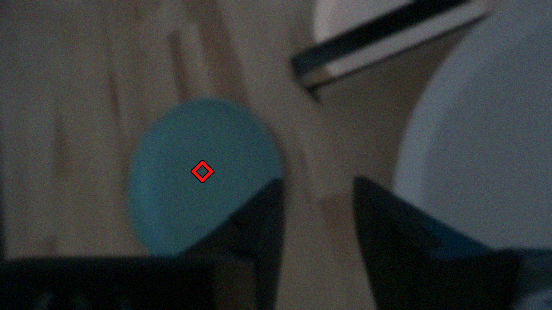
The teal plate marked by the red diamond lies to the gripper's left.
